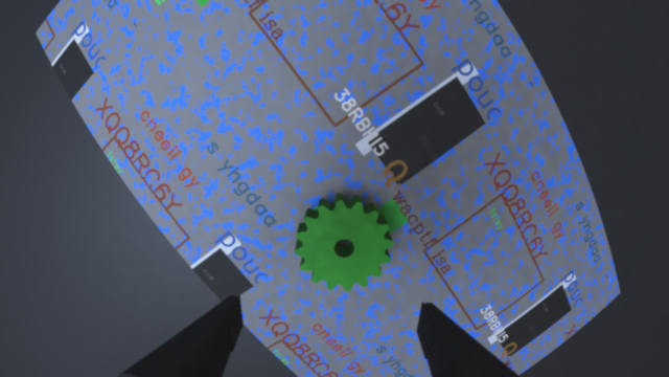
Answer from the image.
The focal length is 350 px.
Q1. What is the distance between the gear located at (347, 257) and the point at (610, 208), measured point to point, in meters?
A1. 0.205 m

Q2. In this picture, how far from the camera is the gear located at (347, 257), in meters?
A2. 0.191 m

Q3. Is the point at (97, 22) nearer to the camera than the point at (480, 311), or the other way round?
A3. the point at (97, 22)

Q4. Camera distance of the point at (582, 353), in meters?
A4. 0.239 m

